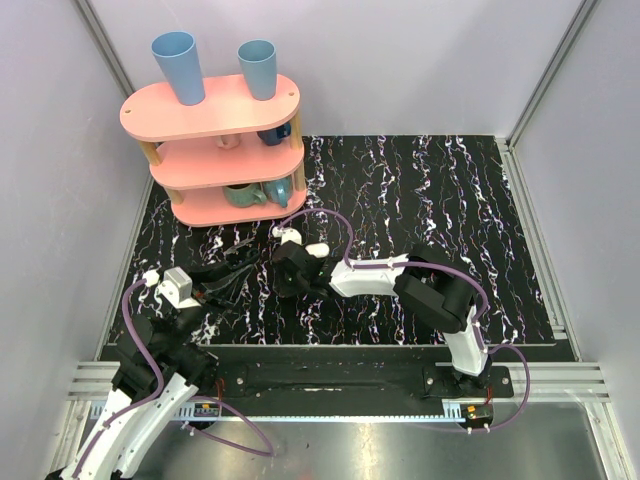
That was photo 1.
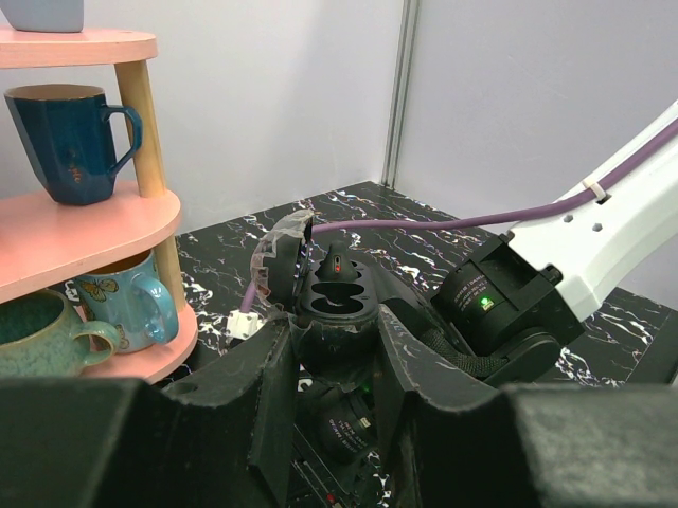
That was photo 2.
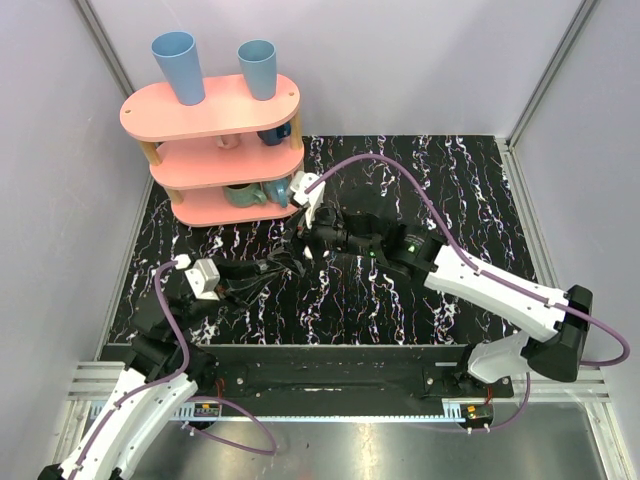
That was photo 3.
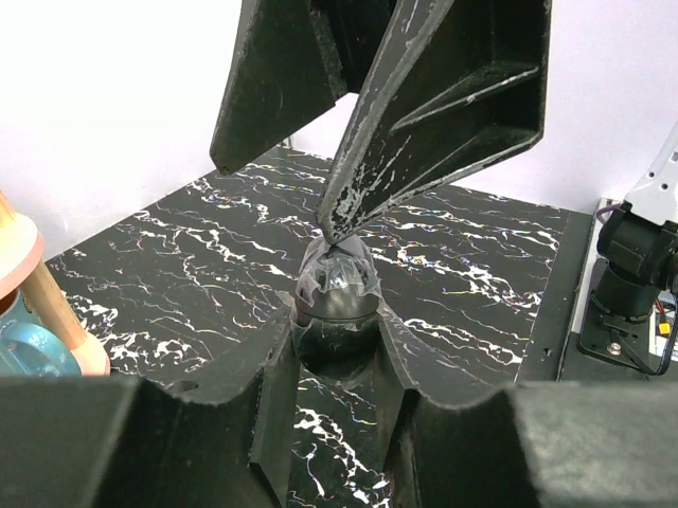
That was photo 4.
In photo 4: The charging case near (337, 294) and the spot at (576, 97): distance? Around 75.9 cm
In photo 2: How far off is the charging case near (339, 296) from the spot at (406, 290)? Around 13.3 cm
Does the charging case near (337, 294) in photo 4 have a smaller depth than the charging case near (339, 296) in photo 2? Yes
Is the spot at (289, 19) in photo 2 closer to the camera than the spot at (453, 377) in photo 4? No
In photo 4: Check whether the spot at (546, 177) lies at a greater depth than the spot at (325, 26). Yes
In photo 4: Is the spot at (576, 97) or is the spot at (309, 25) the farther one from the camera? The spot at (576, 97)
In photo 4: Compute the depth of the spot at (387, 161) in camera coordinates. Around 12.0 cm
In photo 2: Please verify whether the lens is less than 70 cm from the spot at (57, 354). Yes
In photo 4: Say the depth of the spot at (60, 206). Around 66.0 cm
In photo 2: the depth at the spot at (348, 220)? Around 89.3 cm
